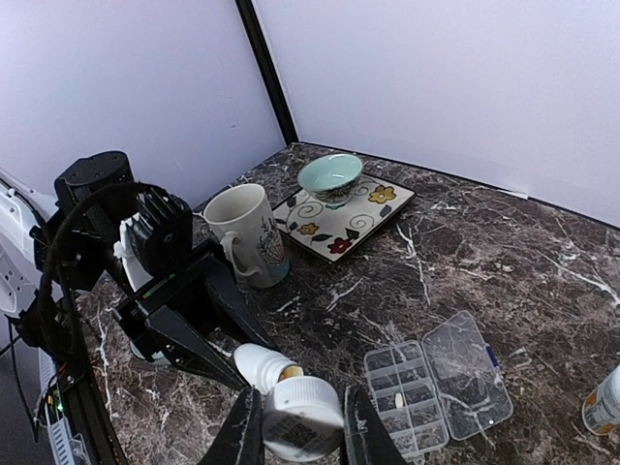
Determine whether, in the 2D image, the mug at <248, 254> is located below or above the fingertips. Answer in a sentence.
The mug at <248, 254> appears above the fingertips in the 2D image.
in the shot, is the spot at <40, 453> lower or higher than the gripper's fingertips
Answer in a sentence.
The spot at <40, 453> is lower in the shot.
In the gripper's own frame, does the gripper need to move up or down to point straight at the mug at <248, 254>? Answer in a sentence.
In the gripper's frame, the vertical direction toward the mug at <248, 254> is down.
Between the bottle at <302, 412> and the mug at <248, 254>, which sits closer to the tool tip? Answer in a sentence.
Relative to the fingertips, the closer of the bottle at <302, 412> and the mug at <248, 254> is the bottle.
